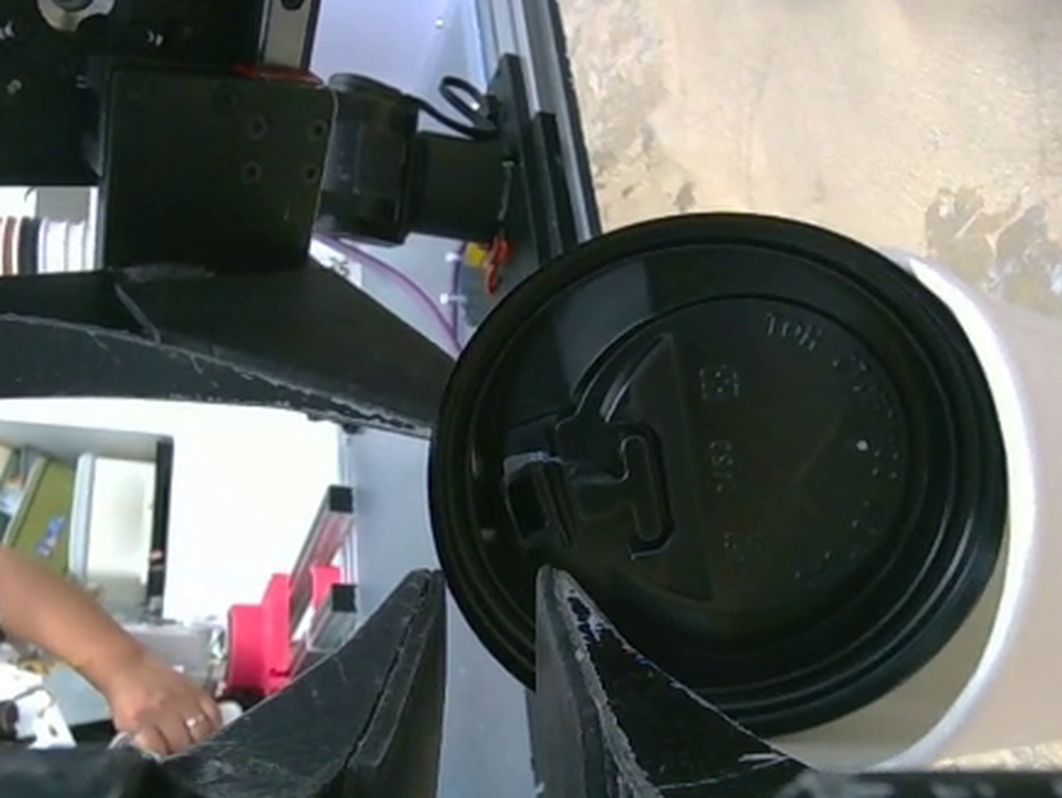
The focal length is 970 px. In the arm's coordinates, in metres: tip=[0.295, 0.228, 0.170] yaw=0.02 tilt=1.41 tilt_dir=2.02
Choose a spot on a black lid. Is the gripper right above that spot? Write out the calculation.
Black lid: pixel (718, 417)
Where the gripper would land: (649, 598)
Error right in the picture ~ 0.016 m
Error up in the picture ~ 0.027 m
Picture right, in the arm's axes = (cos(yaw), sin(yaw)) = (cos(0.02), sin(0.02)) = (1.000, 0.020)
Picture up, in the arm's axes = (-sin(yaw), cos(yaw)) = (-0.020, 1.000)
Move = error right * picture right + error up * picture up = 0.016 * (1.000, 0.020) + 0.027 * (-0.020, 1.000) = (0.015, 0.027) m
Goal = tip + move = (0.295, 0.228) + (0.015, 0.027) = (0.310, 0.255) m
Distance to move = sqrt(0.015**2 + 0.027**2) = 0.031 m
Lined up (within 0.02 m)? 0.031 >= 0.02, so no
